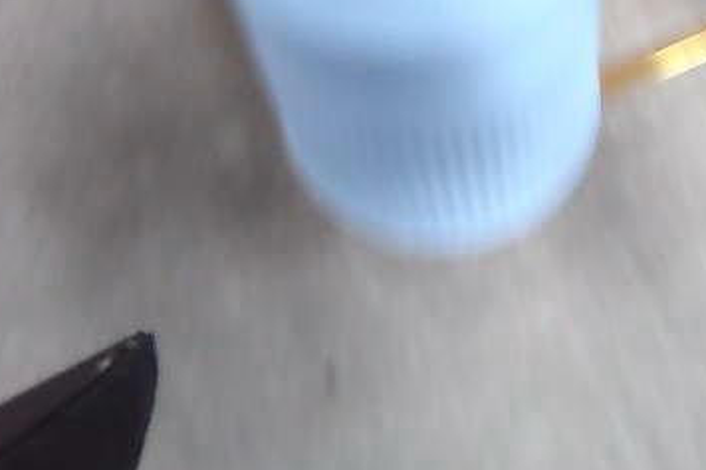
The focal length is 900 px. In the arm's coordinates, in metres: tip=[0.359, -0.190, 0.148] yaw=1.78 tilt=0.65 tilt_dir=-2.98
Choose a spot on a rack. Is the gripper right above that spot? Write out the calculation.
Rack: pixel (687, 56)
Going straight down, the gripper lands at: (447, 403)
Error right in the picture ≈ 0.077 m
Error up in the picture ≈ 0.107 m
Picture right, in the arm's axes = (cos(yaw), sin(yaw)) = (cos(1.78), sin(1.78)) = (-0.208, 0.978)
Picture up, in the arm's axes = (-sin(yaw), cos(yaw)) = (-0.978, -0.208)
Move = error right * picture right + error up * picture up = 0.077 * (-0.208, 0.978) + 0.107 * (-0.978, -0.208) = (-0.121, 0.053) m
Goal = tip + move = (0.359, -0.190) + (-0.121, 0.053) = (0.238, -0.137) m
Length of the move = sqrt((-0.121)^2 + 0.053^2) = 0.132 m
Lined up (within 0.02 m)? 0.132 >= 0.02, so no
